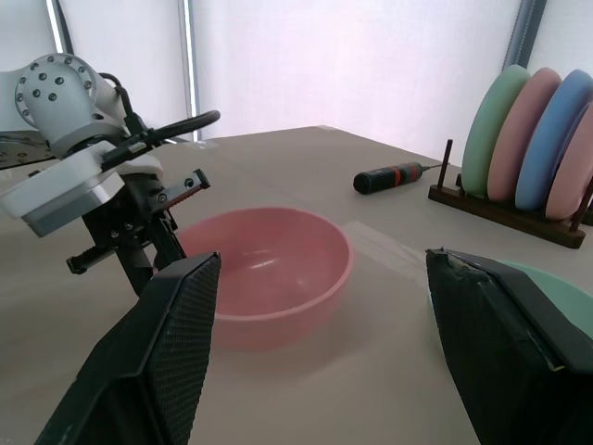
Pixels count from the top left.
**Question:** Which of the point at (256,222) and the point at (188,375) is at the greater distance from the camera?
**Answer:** the point at (256,222)

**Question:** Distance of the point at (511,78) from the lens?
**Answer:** 45.6 cm

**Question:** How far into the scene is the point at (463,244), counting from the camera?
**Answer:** 46.0 cm

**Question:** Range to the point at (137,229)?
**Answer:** 26.0 cm

